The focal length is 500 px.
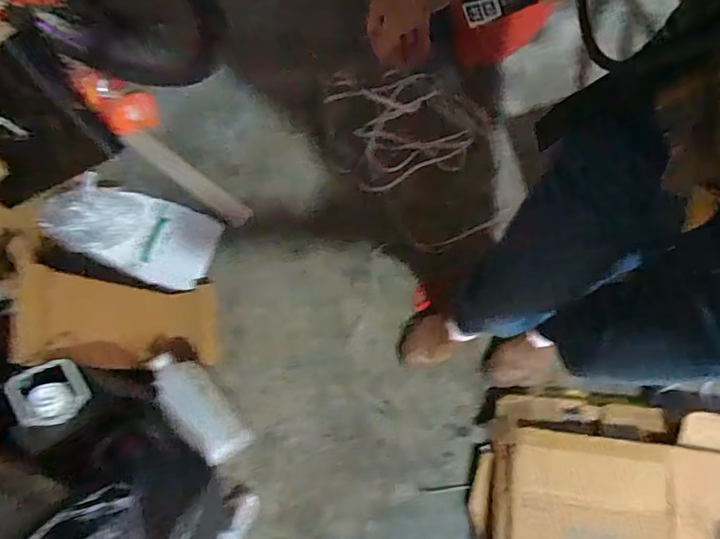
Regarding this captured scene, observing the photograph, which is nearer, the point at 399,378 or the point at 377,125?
the point at 399,378

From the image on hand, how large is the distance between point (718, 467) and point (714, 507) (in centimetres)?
7.7

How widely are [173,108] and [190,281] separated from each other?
0.46 meters

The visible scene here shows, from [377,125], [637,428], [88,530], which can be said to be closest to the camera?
[88,530]

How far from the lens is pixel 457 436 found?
1061 millimetres

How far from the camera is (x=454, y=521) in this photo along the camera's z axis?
102.3 centimetres

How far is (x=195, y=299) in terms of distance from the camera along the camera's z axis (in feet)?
3.67

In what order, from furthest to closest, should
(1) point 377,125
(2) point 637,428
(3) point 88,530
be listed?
(1) point 377,125
(2) point 637,428
(3) point 88,530

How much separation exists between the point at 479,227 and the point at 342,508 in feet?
2.25

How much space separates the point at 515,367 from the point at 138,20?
50.23 inches

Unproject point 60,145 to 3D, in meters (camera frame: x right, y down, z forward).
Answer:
(-0.626, -0.260, 1.050)

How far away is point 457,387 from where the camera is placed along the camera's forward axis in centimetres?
108.7

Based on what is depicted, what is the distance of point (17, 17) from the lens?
112.3 centimetres

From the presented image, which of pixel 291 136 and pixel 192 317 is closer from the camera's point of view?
pixel 192 317

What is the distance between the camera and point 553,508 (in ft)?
3.13

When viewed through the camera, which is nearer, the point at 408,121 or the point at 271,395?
the point at 271,395

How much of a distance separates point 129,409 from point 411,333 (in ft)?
1.94

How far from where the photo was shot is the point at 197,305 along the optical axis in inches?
44.09

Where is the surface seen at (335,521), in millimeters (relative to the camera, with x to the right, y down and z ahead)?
(-50, 512, 1020)

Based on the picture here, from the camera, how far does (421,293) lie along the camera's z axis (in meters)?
1.18

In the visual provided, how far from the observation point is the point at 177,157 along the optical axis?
4.073ft

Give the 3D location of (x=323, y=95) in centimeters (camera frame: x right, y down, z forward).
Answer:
(-9.6, -45.6, 131.1)

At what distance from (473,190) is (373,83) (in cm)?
38.8
